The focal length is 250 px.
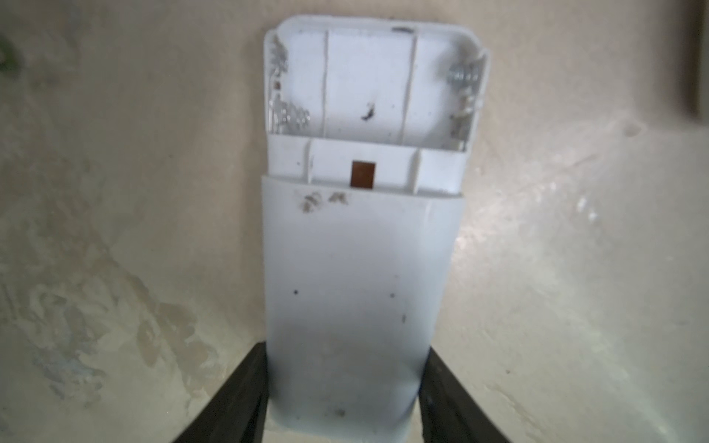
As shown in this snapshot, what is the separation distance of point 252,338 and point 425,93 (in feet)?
0.363

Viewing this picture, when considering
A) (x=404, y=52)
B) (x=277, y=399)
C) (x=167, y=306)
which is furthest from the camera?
(x=167, y=306)

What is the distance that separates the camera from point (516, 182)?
76 mm

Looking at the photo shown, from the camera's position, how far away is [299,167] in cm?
6.3

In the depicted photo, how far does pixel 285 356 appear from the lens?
0.080 metres

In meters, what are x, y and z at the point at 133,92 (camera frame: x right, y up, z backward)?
(-0.068, 0.037, -0.081)

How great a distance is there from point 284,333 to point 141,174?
2.90 inches

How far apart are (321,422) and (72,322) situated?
13.4 centimetres

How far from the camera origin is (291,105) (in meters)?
0.069

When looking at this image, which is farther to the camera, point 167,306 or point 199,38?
point 167,306

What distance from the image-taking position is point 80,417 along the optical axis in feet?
0.506

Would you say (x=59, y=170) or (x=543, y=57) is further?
(x=59, y=170)

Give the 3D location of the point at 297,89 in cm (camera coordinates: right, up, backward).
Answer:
(-1.2, 3.2, -6.8)

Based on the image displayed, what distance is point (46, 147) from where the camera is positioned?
92 mm

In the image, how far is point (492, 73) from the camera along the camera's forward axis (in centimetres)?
6.8

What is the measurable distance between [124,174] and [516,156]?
133 mm

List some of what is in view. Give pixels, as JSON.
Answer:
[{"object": "white remote", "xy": [360, 268]}]

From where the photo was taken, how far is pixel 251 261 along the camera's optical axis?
0.316 ft
